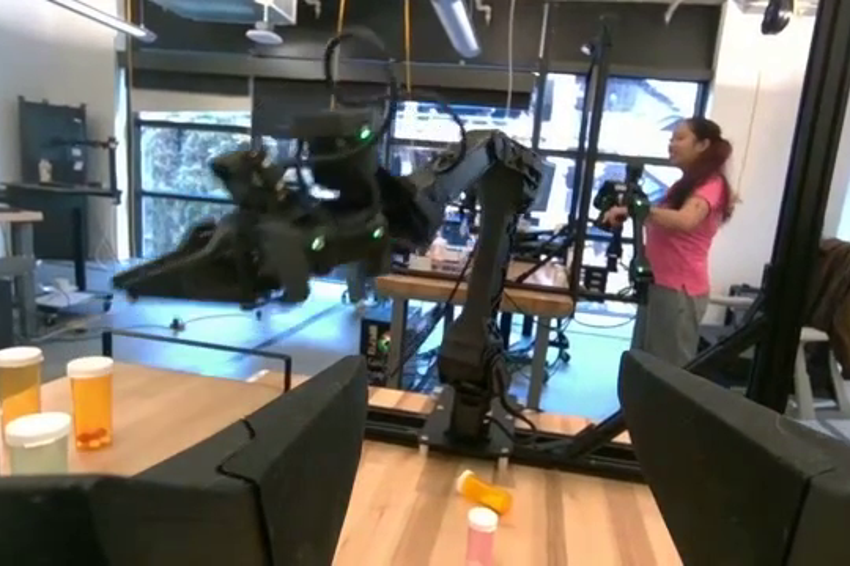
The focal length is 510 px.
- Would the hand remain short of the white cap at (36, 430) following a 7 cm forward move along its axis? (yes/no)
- yes
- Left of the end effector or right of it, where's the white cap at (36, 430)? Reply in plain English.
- To reach the white cap at (36, 430), the hand has to go left.
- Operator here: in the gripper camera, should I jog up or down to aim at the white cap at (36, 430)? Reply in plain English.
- As shown by the wrist cam, the gripper reaches the white cap at (36, 430) in aim by moving down.
